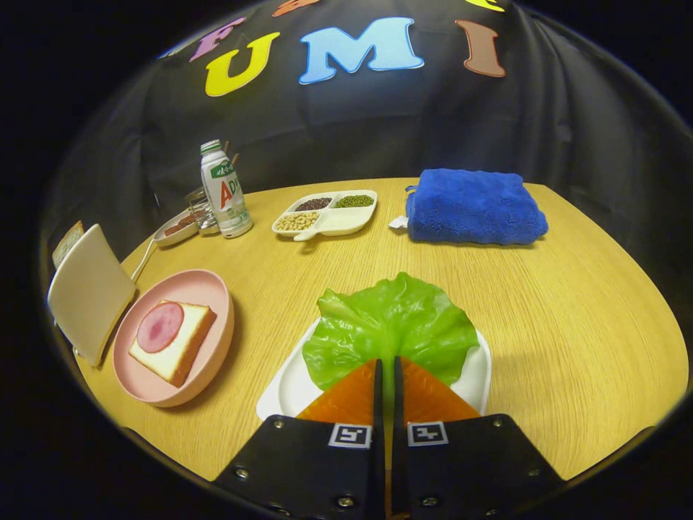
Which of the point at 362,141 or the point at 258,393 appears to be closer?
the point at 258,393

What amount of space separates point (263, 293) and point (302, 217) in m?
0.16

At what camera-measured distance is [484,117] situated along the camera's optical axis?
0.45m

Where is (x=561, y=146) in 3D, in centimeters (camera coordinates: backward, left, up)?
(-38.9, -59.7, 40.3)

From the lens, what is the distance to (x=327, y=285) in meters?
0.24

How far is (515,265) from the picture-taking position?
0.21 metres

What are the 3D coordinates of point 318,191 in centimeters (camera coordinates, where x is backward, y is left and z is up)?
(-52.1, 6.8, 17.8)

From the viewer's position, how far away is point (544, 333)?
0.454 ft

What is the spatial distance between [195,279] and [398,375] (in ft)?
0.88

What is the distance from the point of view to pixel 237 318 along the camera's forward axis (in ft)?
0.73

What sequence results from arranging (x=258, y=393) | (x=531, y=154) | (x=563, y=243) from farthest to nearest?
(x=531, y=154) > (x=563, y=243) > (x=258, y=393)

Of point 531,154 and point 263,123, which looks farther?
point 263,123

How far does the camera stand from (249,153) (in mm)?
653

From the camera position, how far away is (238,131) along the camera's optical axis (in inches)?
24.14

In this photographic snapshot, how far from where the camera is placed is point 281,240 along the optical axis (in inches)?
13.77

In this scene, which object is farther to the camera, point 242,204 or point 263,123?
point 263,123

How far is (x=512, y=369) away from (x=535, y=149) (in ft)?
2.33

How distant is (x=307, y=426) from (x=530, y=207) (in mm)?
314

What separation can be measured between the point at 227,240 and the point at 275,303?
0.799 ft

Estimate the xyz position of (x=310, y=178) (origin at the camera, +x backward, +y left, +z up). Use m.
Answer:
(-0.667, 0.115, 0.279)

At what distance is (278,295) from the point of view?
0.787 feet

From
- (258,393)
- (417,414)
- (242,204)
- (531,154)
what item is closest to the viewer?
(417,414)

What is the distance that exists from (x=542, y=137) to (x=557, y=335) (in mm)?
684
